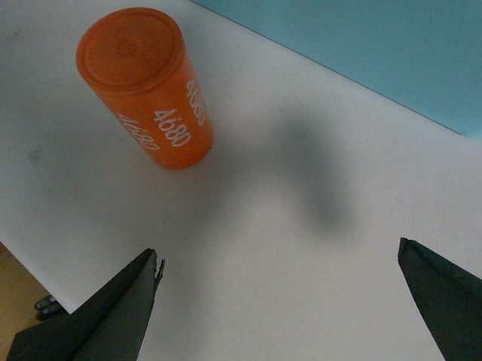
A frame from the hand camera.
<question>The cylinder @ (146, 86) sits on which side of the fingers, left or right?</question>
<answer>Left.</answer>
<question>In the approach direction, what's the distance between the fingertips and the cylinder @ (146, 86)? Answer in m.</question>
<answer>0.046 meters.</answer>
